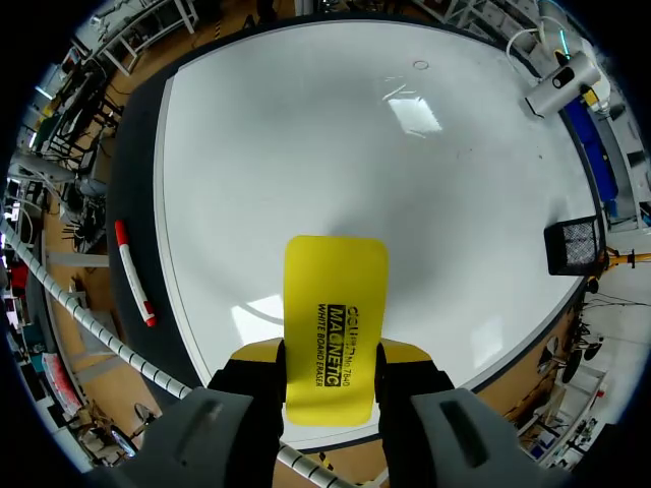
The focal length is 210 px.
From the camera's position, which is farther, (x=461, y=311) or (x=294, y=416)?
(x=461, y=311)

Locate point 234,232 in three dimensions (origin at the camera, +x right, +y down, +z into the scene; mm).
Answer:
(-88, -15, 182)

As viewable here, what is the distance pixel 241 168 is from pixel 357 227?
0.125 meters

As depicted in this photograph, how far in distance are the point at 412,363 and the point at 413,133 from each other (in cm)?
21.5

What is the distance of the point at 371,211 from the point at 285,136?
0.113 metres

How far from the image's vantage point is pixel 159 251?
178mm

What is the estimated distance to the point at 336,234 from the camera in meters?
0.184

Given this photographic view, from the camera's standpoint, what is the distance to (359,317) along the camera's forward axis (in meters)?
0.095

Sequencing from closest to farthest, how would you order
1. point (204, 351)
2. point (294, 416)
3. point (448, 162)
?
1. point (294, 416)
2. point (204, 351)
3. point (448, 162)

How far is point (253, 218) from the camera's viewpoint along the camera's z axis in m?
0.183

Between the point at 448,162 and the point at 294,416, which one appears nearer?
the point at 294,416

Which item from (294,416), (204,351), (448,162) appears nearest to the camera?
(294,416)

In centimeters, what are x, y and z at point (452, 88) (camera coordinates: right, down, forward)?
(17.1, -22.6, 20.2)

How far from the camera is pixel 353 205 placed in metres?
0.186

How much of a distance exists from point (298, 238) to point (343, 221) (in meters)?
0.093

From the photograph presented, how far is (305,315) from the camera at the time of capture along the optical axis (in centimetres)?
9.5

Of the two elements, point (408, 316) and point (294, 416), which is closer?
point (294, 416)

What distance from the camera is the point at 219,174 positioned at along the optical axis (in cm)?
18.5

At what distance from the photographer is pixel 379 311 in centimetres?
9.6

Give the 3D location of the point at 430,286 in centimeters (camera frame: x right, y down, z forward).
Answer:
(9.3, 3.5, 18.3)

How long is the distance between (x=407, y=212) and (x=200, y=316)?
0.728 feet

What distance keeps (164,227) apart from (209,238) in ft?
0.214

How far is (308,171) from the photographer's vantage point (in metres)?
0.187
